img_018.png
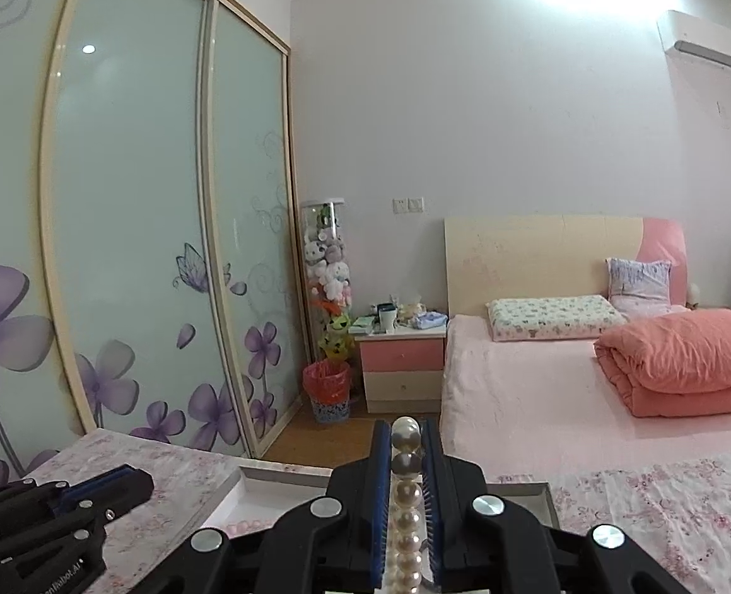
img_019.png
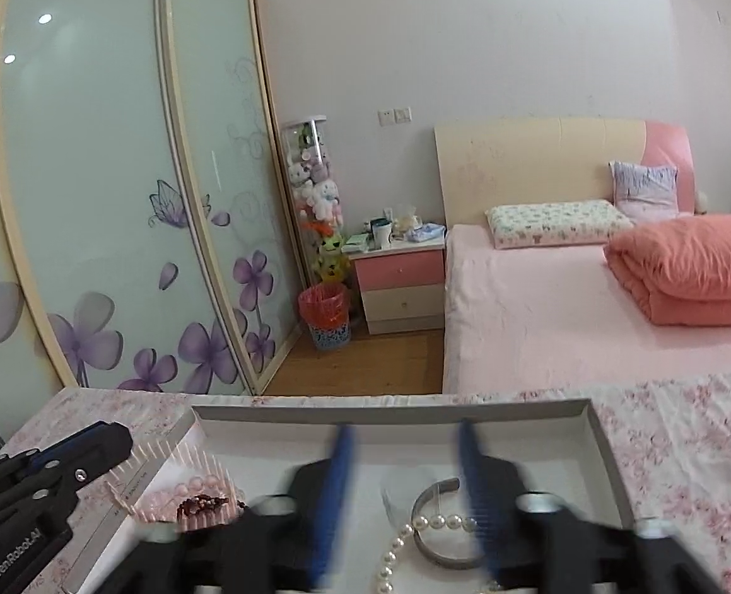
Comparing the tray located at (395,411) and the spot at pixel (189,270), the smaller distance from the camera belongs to the tray located at (395,411).
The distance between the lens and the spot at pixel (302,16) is 1.81m.
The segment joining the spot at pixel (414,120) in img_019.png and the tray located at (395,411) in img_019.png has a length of 1.98m.
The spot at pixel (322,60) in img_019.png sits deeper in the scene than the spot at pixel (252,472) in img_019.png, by 1.64m.
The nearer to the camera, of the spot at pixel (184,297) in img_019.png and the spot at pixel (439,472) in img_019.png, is the spot at pixel (439,472) in img_019.png.
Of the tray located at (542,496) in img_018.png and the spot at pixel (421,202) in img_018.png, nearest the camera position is the tray located at (542,496) in img_018.png.
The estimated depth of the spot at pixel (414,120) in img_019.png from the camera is 1.94m.
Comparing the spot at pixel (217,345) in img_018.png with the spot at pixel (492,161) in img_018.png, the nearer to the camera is the spot at pixel (217,345) in img_018.png.
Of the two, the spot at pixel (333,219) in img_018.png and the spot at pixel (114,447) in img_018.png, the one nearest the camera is the spot at pixel (114,447) in img_018.png.
